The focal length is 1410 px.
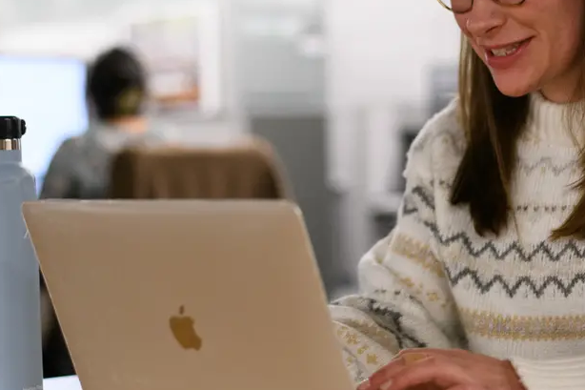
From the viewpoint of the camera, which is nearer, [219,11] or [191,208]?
[191,208]

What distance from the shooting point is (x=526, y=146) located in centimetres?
137

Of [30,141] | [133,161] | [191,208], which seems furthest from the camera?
[30,141]

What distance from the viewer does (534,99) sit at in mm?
1393

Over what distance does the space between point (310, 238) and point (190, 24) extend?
11832 mm

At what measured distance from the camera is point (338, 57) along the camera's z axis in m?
13.3

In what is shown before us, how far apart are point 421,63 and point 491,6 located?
11513 millimetres

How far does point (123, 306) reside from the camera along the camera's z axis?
93 centimetres

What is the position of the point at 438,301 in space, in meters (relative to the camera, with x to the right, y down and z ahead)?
(0.14, 0.10, 1.37)

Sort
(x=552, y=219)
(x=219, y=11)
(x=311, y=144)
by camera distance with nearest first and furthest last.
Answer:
1. (x=552, y=219)
2. (x=311, y=144)
3. (x=219, y=11)

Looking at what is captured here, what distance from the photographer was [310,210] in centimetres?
550

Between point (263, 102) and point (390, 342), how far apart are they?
1097cm

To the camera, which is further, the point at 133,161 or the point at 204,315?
the point at 133,161

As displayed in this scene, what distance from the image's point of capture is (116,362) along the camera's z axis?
0.97 meters

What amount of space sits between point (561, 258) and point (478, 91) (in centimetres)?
21

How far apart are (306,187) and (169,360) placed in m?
4.82

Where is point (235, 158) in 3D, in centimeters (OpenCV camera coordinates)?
(-12, -8, 308)

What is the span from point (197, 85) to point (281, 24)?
919 millimetres

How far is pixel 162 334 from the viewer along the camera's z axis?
36.3 inches

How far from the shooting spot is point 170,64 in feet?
40.7

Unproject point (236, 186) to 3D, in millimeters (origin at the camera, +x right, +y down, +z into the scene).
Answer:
(-122, -19, 3091)

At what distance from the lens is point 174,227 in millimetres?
861

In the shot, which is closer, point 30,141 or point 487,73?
point 487,73
